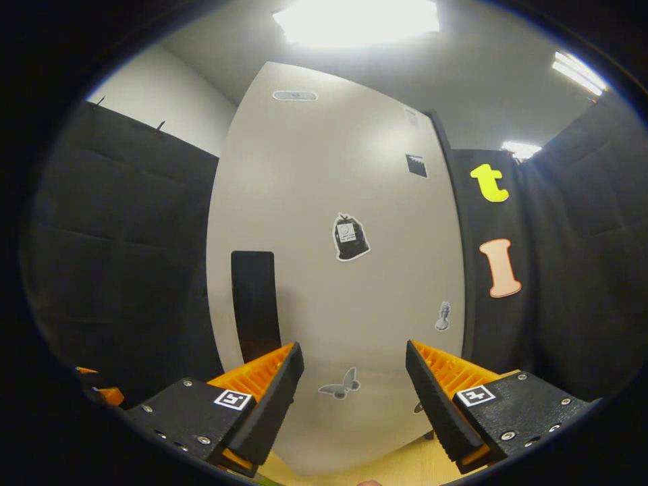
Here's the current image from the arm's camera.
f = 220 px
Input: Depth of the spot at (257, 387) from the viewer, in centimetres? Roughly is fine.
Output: 9 centimetres
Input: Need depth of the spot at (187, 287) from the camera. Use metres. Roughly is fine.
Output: 0.82 metres
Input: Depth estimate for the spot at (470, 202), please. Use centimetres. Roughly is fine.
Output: 87 centimetres
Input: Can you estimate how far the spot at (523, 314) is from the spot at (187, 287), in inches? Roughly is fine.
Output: 60 inches
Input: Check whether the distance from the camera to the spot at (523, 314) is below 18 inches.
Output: no
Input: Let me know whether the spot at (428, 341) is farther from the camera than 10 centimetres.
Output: yes
